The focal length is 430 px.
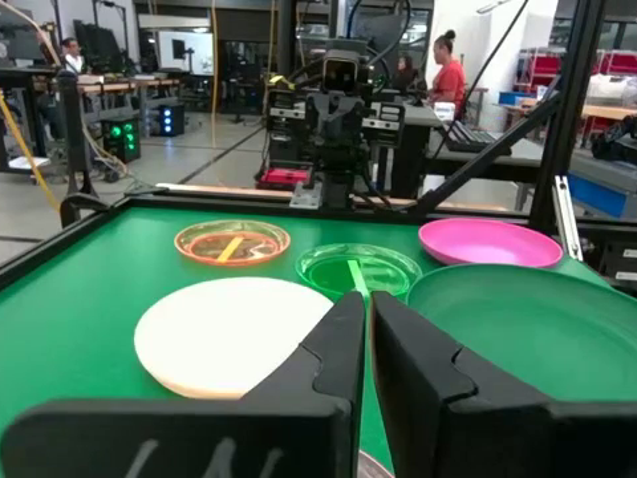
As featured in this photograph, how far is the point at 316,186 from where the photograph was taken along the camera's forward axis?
0.826 meters

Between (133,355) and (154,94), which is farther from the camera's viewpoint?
(154,94)

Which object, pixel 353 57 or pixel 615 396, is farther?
pixel 353 57

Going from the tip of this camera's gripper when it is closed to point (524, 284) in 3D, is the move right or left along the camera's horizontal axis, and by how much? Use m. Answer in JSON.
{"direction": "right", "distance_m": 0.231}

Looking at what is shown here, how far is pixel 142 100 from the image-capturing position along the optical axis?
471.9 centimetres

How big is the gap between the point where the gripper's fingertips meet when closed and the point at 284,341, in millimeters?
300

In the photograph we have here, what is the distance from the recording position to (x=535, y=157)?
3.612ft

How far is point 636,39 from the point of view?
12.592 ft

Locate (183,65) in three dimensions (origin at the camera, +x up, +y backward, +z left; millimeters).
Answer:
(1895, -4731, 1472)

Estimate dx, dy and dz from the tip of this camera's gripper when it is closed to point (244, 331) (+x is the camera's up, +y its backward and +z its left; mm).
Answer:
(-68, -303, 82)

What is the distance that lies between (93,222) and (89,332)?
0.982ft

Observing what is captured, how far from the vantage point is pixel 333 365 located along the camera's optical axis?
68 millimetres

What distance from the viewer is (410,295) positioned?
0.450 meters

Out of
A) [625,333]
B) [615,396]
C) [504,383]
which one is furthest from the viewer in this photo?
[625,333]

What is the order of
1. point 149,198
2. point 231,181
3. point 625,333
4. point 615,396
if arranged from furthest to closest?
point 231,181
point 149,198
point 625,333
point 615,396

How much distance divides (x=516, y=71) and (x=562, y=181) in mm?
4723

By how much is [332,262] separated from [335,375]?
0.511 metres

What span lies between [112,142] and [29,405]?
4.367 metres

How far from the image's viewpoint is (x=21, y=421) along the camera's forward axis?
3.6 cm

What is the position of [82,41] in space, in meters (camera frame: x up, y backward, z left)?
(1.776, -3.896, 2.122)

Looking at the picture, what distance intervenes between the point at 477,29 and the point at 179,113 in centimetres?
327.1

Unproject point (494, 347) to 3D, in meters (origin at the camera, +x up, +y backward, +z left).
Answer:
(-0.103, -0.405, -0.168)

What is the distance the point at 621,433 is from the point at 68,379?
392 millimetres

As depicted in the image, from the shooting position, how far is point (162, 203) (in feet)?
2.494

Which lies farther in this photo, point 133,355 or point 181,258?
point 181,258

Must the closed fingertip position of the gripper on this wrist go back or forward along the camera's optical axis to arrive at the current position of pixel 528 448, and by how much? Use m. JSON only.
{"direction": "back", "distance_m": 0.071}

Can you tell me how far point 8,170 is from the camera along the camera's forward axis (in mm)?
3720
